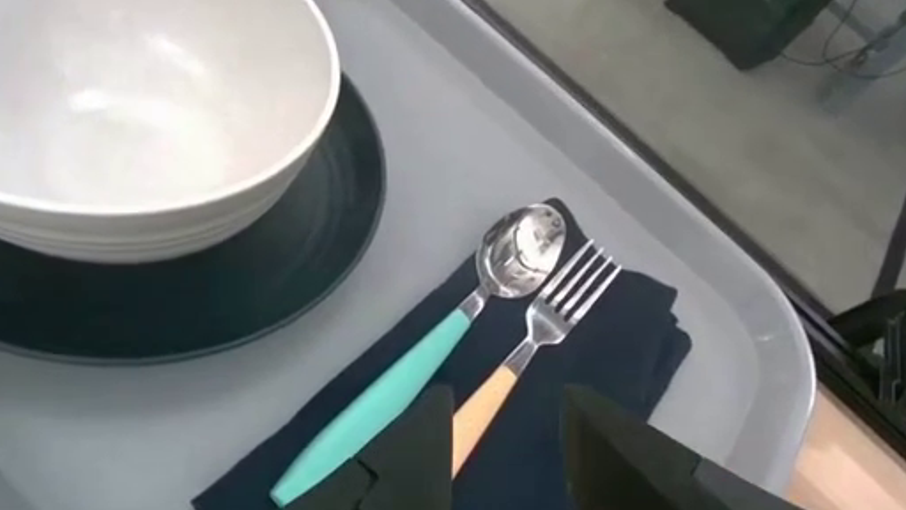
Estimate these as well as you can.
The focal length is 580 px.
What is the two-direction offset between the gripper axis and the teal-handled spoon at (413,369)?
Move 2.7 cm left and 5.1 cm down.
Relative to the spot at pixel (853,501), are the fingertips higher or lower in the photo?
The fingertips are higher in the photo.
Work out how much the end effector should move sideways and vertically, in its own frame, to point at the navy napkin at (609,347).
Move 6.7 cm right and 6.2 cm down.
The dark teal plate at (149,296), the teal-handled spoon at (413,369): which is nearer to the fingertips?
Go with the teal-handled spoon.
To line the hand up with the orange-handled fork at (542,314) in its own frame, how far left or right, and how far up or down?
Move 3.4 cm right and 4.7 cm down.
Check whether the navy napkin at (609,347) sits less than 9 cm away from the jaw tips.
no
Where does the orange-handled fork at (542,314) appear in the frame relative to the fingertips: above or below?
In the frame, the orange-handled fork at (542,314) is above the fingertips.
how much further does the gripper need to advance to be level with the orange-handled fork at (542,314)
About 16.9 cm.
